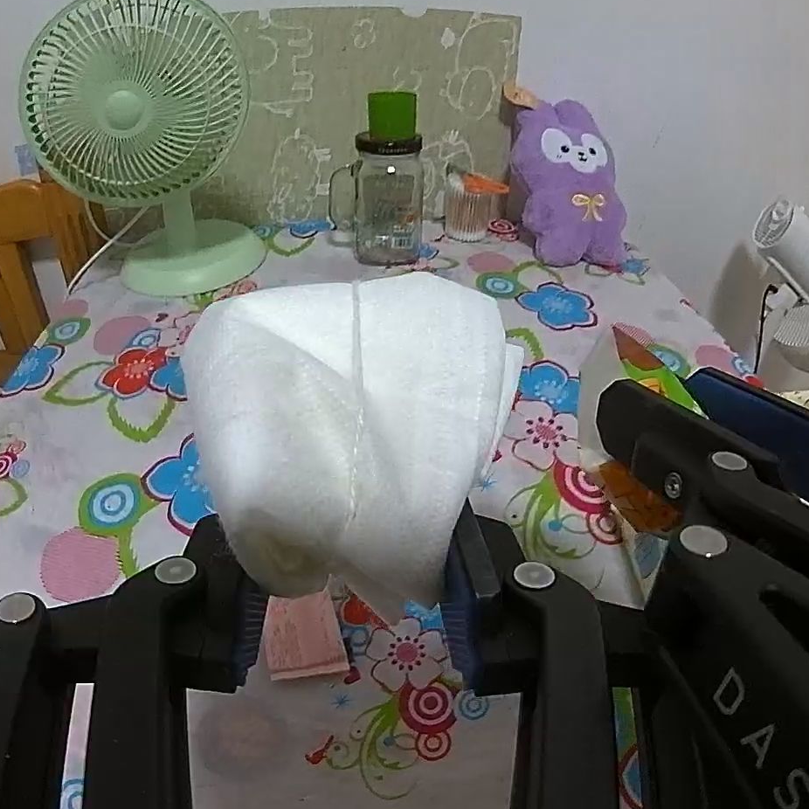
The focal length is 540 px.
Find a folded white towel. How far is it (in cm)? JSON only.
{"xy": [353, 419], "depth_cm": 9.0}
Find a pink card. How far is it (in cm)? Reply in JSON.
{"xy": [304, 639], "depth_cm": 23.9}
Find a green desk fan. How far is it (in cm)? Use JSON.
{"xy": [138, 131], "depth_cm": 41.3}
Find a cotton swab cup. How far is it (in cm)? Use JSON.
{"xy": [469, 210], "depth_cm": 62.8}
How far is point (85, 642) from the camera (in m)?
0.063
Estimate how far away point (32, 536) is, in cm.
29.1
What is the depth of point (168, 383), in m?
0.428
